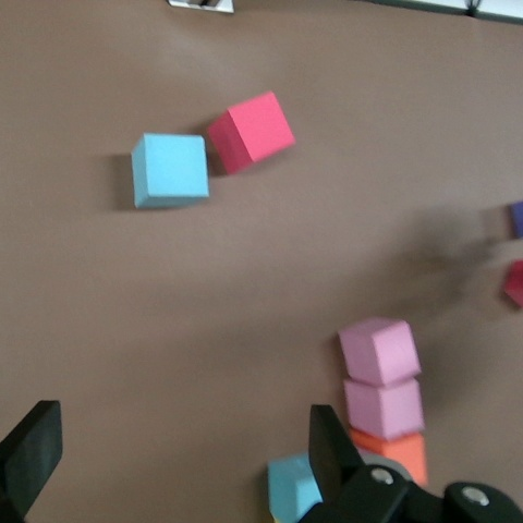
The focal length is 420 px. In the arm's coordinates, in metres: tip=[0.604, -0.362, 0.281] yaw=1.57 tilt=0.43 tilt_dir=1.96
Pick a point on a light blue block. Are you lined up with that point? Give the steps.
Light blue block: at (169, 162)
Spot straight below the gripper: (93, 349)
Error right in the image ≈ 0.063 m
Error up in the image ≈ 0.179 m
Image right, in the arm's axes = (cos(yaw), sin(yaw)) = (cos(1.57), sin(1.57)) = (0.001, 1.000)
Image up, in the arm's axes = (-sin(yaw), cos(yaw)) = (-1.000, 0.001)
Move = error right × image right + error up × image up = 0.063 × (0.001, 1.000) + 0.179 × (-1.000, 0.001) = (-0.179, 0.063) m
New position = tip + move = (0.604, -0.362) + (-0.179, 0.063) = (0.425, -0.299) m
Distance to move = √((-0.179)² + 0.063²) = 0.190 m
Lined up (within 0.02 m)? 0.190 ≥ 0.02, so no
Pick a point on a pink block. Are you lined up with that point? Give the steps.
Pink block: at (251, 131)
Spot straight below the gripper: (93, 349)
Error right in the image ≈ 0.152 m
Error up in the image ≈ 0.222 m
Image right, in the arm's axes = (cos(yaw), sin(yaw)) = (cos(1.57), sin(1.57)) = (0.001, 1.000)
Image up, in the arm's axes = (-sin(yaw), cos(yaw)) = (-1.000, 0.001)
Move = error right × image right + error up × image up = 0.152 × (0.001, 1.000) + 0.222 × (-1.000, 0.001) = (-0.222, 0.152) m
New position = tip + move = (0.604, -0.362) + (-0.222, 0.152) = (0.382, -0.210) m
Distance to move = √((-0.222)² + 0.152²) = 0.269 m
Lined up (within 0.02 m)? 0.269 ≥ 0.02, so no
